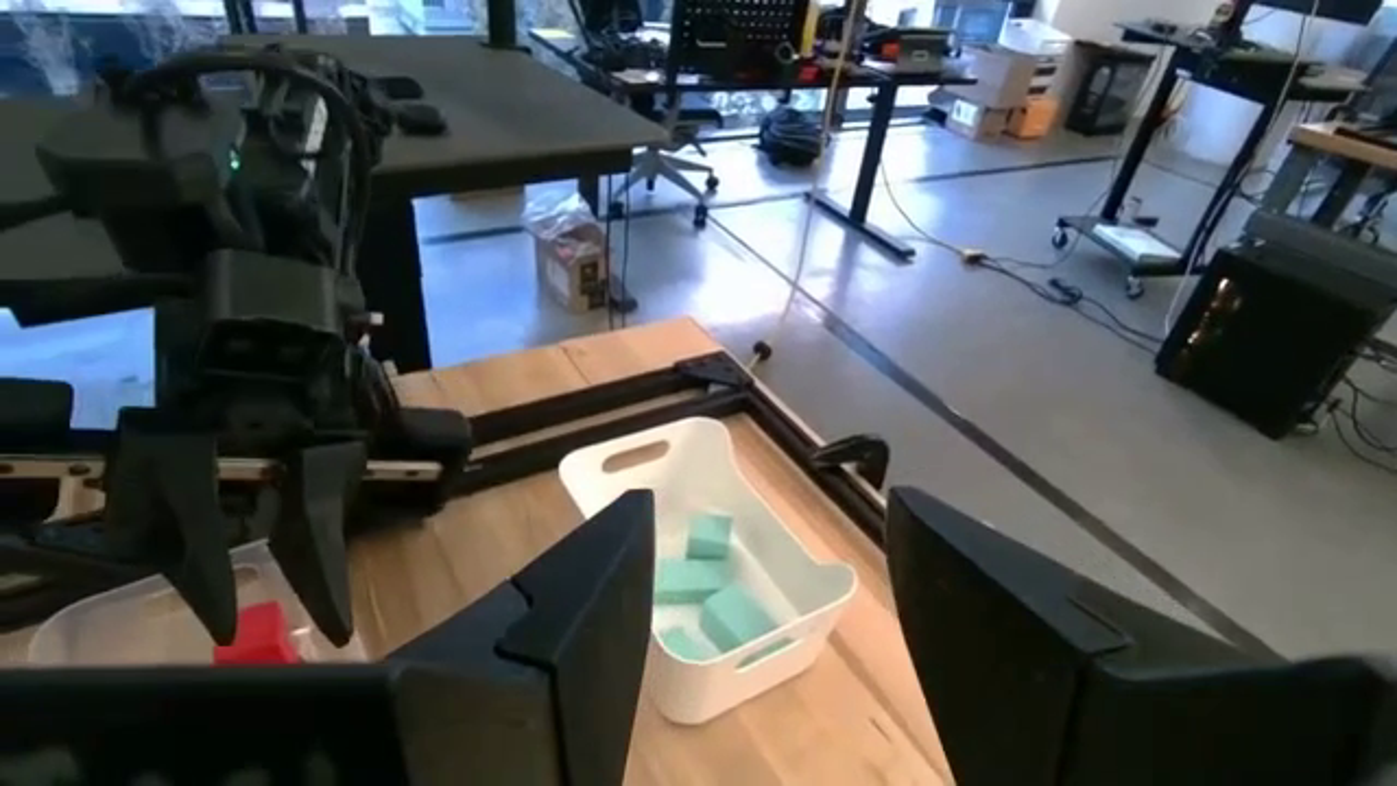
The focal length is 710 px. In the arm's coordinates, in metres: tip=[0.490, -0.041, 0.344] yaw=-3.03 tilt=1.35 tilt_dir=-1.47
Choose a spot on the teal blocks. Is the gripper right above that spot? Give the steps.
Teal blocks: at (703, 577)
Going straight down, the gripper lands: below the image
Offset right in the image ≈ 0.009 m
Offset up in the image ≈ 0.283 m
Image right, in the arm's axes = (cos(yaw), sin(yaw)) = (cos(-3.03), sin(-3.03)) = (-0.994, -0.111)
Image up, in the arm's axes = (-sin(yaw), cos(yaw)) = (0.111, -0.994)
Move = offset right × image right + offset up × image up = 0.009 × (-0.994, -0.111) + 0.283 × (0.111, -0.994) = (0.022, -0.282) m
New position = tip + move = (0.490, -0.041) + (0.022, -0.282) = (0.512, -0.323) m
Distance to move = √(0.022² + (-0.282)²) = 0.283 m
Lined up (within 0.02 m)? 0.283 ≥ 0.02, so no
